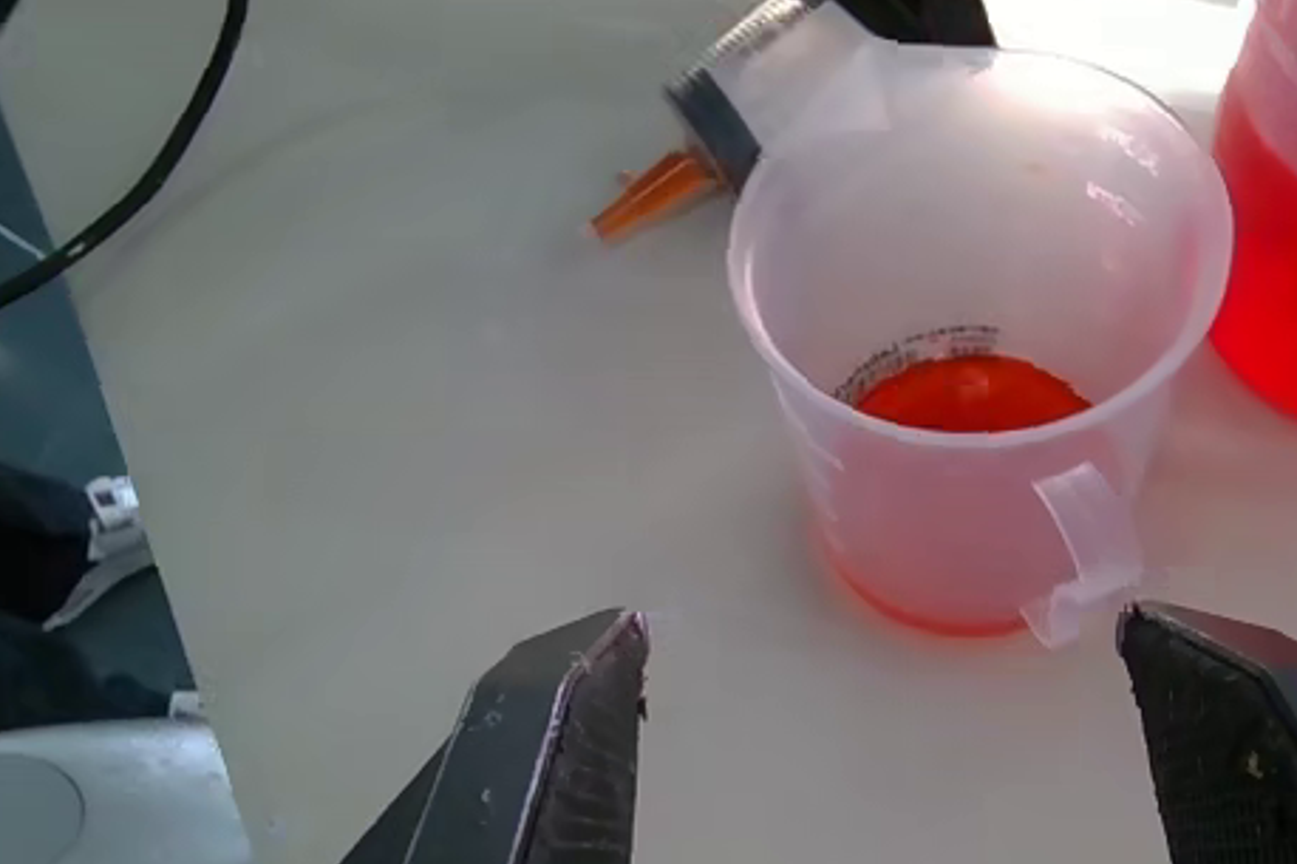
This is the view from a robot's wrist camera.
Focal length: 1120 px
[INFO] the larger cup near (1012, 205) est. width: 72 millimetres
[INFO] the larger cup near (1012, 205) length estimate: 105 millimetres
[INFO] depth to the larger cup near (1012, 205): 212 millimetres
